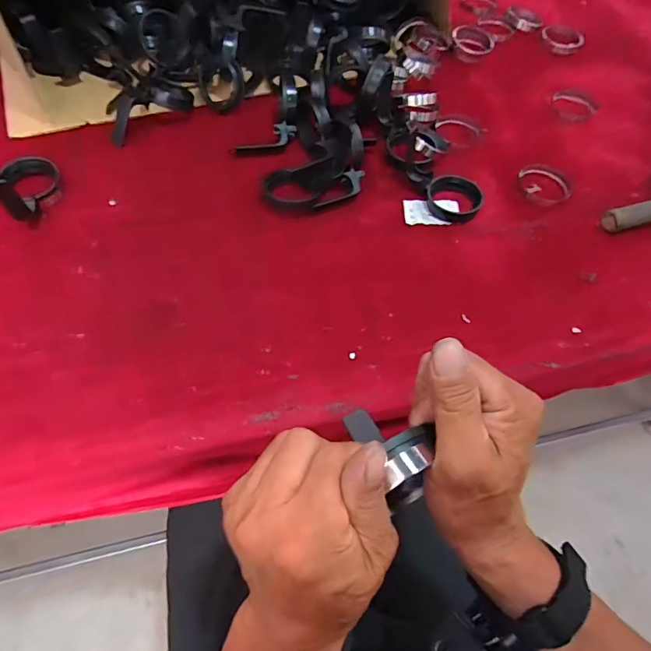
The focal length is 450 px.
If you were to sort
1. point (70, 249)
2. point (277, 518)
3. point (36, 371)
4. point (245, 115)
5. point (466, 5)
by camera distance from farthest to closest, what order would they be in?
point (466, 5), point (245, 115), point (70, 249), point (36, 371), point (277, 518)

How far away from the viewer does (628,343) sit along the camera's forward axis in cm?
48.8

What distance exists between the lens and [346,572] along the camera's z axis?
21.4 centimetres

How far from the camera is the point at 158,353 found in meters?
0.452

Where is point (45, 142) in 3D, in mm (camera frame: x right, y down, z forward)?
(-367, -240, 595)

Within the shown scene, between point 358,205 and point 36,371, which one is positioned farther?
point 358,205

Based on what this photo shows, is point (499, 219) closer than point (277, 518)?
No

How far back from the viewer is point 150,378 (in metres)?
0.442

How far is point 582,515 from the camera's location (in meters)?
1.105

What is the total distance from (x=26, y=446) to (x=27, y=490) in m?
0.039

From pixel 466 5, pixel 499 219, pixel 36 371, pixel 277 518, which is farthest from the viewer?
pixel 466 5

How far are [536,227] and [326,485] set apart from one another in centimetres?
48.4

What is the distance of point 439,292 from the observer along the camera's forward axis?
50.8 centimetres

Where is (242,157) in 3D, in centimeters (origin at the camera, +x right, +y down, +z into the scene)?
(-10.7, -21.7, 58.7)

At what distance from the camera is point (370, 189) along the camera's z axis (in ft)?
1.890

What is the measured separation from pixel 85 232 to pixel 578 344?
56.7cm

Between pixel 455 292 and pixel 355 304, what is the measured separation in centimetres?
11.8

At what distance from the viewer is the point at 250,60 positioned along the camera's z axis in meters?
0.700

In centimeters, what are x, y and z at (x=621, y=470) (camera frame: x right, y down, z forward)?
(75.7, 37.2, 116.2)

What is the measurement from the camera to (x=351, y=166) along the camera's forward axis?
56.7cm

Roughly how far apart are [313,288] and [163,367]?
17.2 cm

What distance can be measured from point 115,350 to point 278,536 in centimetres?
30.8

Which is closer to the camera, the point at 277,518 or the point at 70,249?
the point at 277,518
